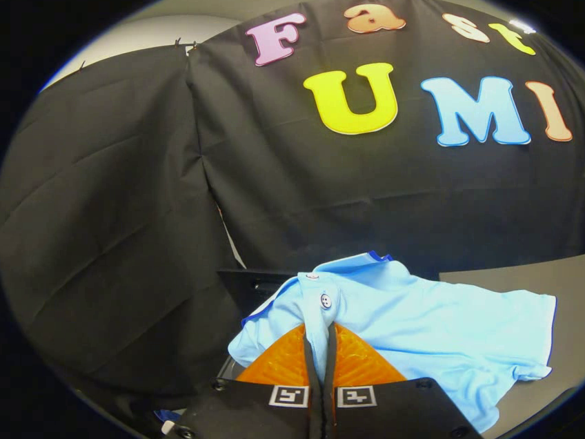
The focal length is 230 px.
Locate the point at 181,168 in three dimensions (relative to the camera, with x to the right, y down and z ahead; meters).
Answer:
(-0.435, -0.230, 0.786)

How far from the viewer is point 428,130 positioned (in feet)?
1.997

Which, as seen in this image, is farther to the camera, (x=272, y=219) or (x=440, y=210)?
(x=272, y=219)

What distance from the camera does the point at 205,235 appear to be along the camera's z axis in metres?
0.838

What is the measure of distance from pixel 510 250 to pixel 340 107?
921 mm

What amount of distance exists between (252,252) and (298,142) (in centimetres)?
54.9

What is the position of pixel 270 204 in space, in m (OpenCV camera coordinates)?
(-0.089, -0.068, 0.888)

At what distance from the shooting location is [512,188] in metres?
0.500

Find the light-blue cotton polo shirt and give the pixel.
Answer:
[430,324]

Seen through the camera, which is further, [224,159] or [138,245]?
[224,159]

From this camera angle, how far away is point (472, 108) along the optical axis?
47.8cm

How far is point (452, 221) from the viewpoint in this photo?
0.681 metres

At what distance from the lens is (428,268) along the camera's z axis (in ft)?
2.608

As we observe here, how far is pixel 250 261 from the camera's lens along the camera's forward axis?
0.985m

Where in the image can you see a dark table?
(575,290)

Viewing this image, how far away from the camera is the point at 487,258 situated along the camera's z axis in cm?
64.8

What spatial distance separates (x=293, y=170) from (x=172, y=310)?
0.764 meters

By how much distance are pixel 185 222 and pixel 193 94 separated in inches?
25.08

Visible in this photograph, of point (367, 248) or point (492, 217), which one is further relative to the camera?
point (367, 248)
